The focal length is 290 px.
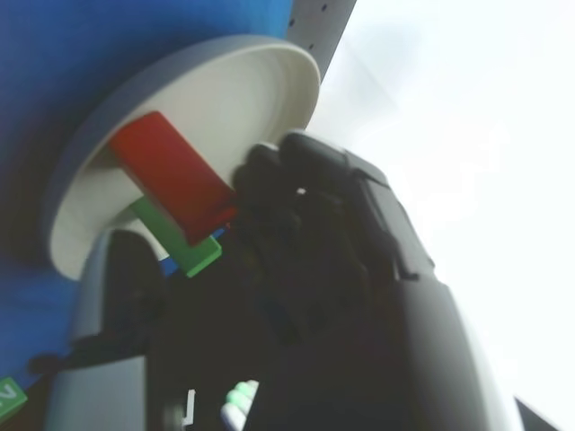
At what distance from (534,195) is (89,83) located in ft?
1.166

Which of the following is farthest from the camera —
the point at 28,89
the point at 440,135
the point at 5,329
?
the point at 440,135

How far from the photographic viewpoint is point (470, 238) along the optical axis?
1.218 feet

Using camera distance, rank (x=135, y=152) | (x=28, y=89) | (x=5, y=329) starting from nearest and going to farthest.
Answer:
1. (x=28, y=89)
2. (x=135, y=152)
3. (x=5, y=329)

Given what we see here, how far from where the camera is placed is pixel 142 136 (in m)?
0.150

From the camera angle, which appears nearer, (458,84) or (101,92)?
(101,92)

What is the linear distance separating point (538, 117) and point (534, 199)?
88mm

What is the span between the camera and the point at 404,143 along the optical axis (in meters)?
0.334

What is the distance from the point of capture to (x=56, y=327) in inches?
10.59

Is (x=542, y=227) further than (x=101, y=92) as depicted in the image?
Yes

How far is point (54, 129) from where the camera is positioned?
0.119 m

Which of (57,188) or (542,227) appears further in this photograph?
(542,227)

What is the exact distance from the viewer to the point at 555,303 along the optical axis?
1.178 ft

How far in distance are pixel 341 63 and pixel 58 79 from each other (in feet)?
0.871

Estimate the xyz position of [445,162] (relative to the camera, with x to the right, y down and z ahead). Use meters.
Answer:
(0.150, -0.074, 0.322)

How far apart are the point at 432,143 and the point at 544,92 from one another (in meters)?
0.104

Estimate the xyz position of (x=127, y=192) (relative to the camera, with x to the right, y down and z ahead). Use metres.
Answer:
(-0.119, -0.024, 0.195)

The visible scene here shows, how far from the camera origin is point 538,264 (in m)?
0.339

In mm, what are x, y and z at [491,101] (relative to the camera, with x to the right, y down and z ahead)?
(159, -111, 254)

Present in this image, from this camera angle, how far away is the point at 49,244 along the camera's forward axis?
0.130 metres

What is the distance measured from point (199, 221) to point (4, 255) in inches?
4.36

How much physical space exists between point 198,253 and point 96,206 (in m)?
0.068

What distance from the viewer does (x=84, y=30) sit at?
99 millimetres
